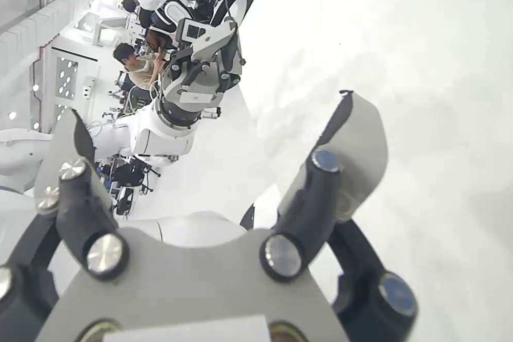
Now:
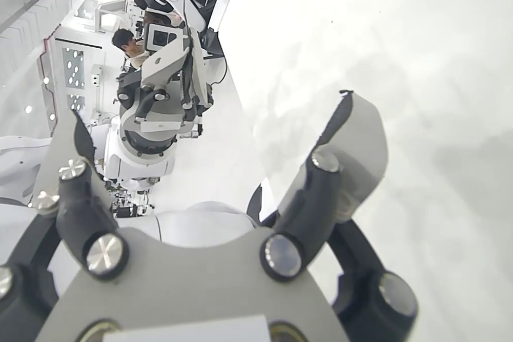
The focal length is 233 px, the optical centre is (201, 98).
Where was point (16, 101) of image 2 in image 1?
[1, 106]
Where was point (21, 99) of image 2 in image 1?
[6, 104]
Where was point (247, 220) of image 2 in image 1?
[243, 228]
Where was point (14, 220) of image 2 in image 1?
[22, 208]
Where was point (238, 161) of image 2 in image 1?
[227, 184]
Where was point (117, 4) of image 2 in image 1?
[118, 21]
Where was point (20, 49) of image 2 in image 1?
[14, 54]
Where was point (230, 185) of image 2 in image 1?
[217, 208]
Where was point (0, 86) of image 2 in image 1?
out of view
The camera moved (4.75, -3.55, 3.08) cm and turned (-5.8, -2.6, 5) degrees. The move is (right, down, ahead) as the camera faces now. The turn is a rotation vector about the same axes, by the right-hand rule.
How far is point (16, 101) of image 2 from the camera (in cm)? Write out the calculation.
Match in image 1: (1, 106)
Lens distortion: too large to triangulate
Estimated depth ≈ 489.6 cm
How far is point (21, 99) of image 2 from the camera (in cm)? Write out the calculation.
Match in image 1: (6, 104)
Lens distortion: too large to triangulate
Estimated depth ≈ 500.3 cm
